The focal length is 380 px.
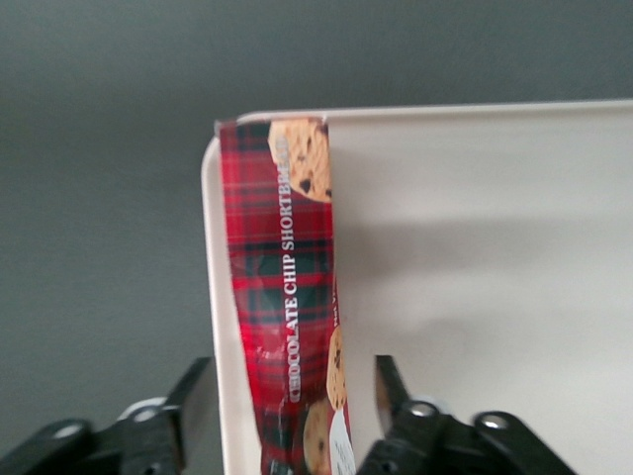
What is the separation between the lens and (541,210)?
0.204 metres

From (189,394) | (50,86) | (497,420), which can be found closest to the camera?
(497,420)

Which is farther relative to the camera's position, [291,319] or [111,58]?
[111,58]

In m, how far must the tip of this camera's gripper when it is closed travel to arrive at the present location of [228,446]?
0.069

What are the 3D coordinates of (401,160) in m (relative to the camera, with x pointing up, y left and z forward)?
(0.042, -0.042, 0.199)

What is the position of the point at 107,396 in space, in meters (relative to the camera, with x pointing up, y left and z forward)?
(-0.080, 0.111, 0.199)

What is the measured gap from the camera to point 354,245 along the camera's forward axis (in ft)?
0.657

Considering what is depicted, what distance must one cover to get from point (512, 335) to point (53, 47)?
0.281 metres

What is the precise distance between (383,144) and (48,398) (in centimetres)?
21.6

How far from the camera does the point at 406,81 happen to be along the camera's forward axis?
201mm

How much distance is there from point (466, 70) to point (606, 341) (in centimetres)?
16.6

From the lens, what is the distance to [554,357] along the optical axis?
0.678ft

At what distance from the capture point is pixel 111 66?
0.193 meters

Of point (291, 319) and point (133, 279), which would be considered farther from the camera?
point (133, 279)

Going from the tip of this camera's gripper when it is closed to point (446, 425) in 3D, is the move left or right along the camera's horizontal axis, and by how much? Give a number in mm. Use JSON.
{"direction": "right", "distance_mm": 47}

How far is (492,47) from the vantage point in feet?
0.666

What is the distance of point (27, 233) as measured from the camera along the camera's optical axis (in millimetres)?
192

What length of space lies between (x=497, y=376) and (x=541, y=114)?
14.2 centimetres

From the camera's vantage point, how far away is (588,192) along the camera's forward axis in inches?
8.09

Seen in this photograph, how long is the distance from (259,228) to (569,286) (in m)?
0.176

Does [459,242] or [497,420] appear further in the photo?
[459,242]

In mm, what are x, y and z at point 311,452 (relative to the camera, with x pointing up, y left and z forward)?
(-78, 3, 141)

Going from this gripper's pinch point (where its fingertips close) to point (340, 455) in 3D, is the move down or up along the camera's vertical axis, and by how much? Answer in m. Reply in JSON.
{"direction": "down", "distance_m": 0.032}

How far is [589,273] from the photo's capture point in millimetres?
206

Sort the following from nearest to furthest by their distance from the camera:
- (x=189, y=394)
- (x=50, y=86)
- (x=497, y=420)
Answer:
(x=497, y=420) < (x=189, y=394) < (x=50, y=86)

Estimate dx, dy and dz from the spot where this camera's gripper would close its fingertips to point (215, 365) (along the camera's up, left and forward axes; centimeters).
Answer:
(-1.0, 4.1, 3.1)

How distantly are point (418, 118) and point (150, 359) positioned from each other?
0.615 feet
